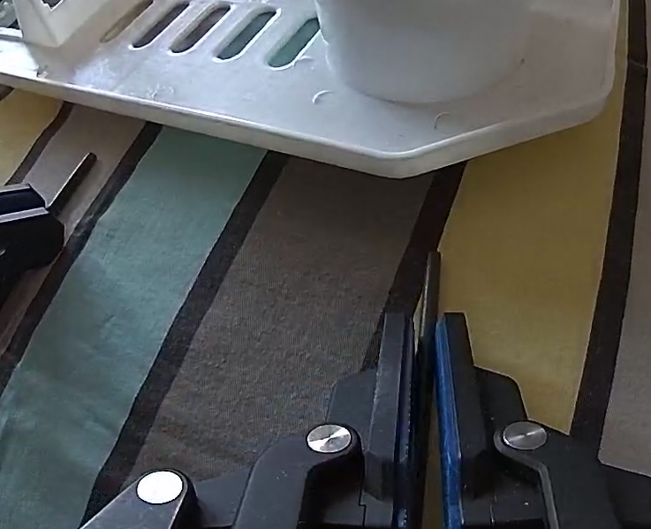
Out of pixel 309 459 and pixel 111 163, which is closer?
pixel 309 459

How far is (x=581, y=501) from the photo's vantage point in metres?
0.06

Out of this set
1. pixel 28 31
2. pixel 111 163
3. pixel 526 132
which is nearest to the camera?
pixel 526 132

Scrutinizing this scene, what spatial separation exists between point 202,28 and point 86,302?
0.385 ft

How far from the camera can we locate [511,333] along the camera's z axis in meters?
0.13

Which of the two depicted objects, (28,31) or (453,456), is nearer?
(453,456)

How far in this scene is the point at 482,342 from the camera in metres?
0.13

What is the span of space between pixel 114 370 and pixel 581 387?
121mm

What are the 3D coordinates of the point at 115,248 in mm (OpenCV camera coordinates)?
(-66, -3, 161)

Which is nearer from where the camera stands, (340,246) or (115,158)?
(340,246)

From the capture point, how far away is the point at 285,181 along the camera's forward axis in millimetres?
162

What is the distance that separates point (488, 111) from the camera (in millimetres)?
141

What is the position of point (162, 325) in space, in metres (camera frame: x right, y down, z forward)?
(-0.045, 0.017, 0.145)

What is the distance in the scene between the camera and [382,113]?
0.15 m

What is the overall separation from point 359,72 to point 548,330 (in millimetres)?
90

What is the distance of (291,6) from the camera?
19.7 cm

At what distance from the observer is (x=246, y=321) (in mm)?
142

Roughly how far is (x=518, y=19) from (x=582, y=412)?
0.11 m

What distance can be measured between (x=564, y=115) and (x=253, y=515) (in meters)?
0.12

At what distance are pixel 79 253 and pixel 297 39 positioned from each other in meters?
0.11

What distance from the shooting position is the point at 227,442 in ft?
0.42

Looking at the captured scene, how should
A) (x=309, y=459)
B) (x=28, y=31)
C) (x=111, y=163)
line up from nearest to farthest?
1. (x=309, y=459)
2. (x=111, y=163)
3. (x=28, y=31)

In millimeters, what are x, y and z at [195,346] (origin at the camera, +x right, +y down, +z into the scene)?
(-35, 22, 141)
